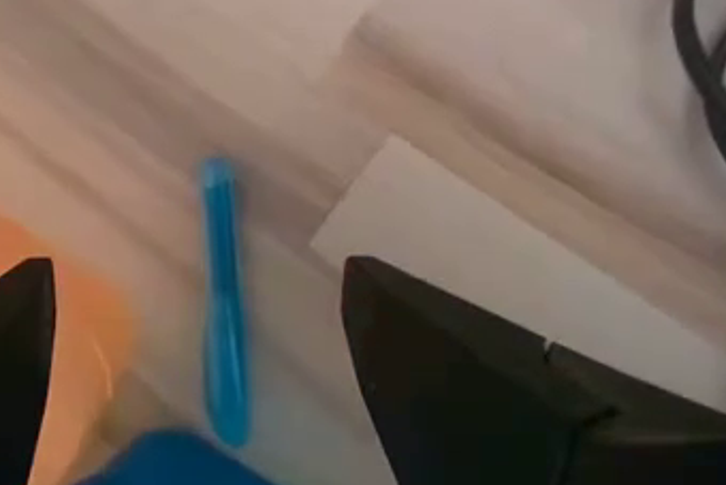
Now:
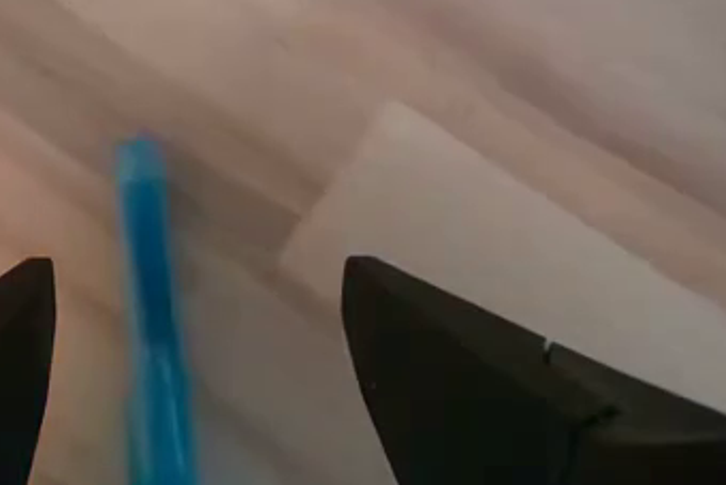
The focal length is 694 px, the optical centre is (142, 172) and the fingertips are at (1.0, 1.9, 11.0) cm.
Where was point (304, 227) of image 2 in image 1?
[329, 219]
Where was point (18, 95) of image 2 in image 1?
[137, 125]
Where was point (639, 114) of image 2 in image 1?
[571, 148]
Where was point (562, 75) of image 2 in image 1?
[516, 120]
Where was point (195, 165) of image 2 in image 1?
[257, 176]
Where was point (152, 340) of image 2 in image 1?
[221, 291]
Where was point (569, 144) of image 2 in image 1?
[519, 168]
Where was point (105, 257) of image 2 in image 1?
[192, 235]
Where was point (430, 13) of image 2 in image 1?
[421, 77]
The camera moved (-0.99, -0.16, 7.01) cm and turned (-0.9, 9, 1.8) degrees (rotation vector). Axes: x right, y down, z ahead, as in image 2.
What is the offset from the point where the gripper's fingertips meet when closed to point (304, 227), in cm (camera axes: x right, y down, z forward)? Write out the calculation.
In image 1: (329, 219)
Lens distortion: small
Without the rotation = (329, 219) rotated by (0.9, -9, -1.8) degrees = (217, 203)
Parallax in x = 217 - 304 = -87 px
Pixels from centre = 217 - 142 = 75 px
Depth = (focal length * move right - pixels from centre * move ahead) / parallax = (694 * (-0.99) - 75 * 7.01) / (-87) = (-687.06 - 525.75) / (-87) = -1212.81 / (-87) = 13.9 cm
Right of the camera = (x - centre x) * depth / focal length = (304 - 142) * 13.9 / 694 = 3.2 cm
Down from the camera = (y - centre y) * depth / focal length = (227 - 172) * 13.9 / 694 = 1.1 cm
Offset = (right, down, depth) - fingertips = (3.2, 1.1, 13.9) - (1.0, 1.9, 11.0) = (2.2, -0.8, 2.9) cm
Would closing now pinch that exact spot? no
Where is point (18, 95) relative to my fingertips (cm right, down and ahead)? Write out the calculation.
In image 1: (137, 125)
Lens distortion: small
Without the rotation = (137, 125) rotated by (0.9, -9, -1.8) degrees = (25, 115)
Parallax in y = 115 - 95 = 20 px
Pixels from centre = 115 - 172 = -57 px
Depth = (focal length * move down - pixels from centre * move ahead) / parallax = (694 * (-0.16) - (-57) * 7.01) / 20 = (-111.04 - (-399.57)) / 20 = 288.53 / 20 = 14.4 cm
Right of the camera = (x - centre x) * depth / focal length = (18 - 142) * 14.4 / 694 = -2.6 cm
Down from the camera = (y - centre y) * depth / focal length = (95 - 172) * 14.4 / 694 = -1.6 cm
Offset = (right, down, depth) - fingertips = (-2.6, -1.6, 14.4) - (1.0, 1.9, 11.0) = (-3.6, -3.5, 3.4) cm
Would closing now pinch that exact spot? no
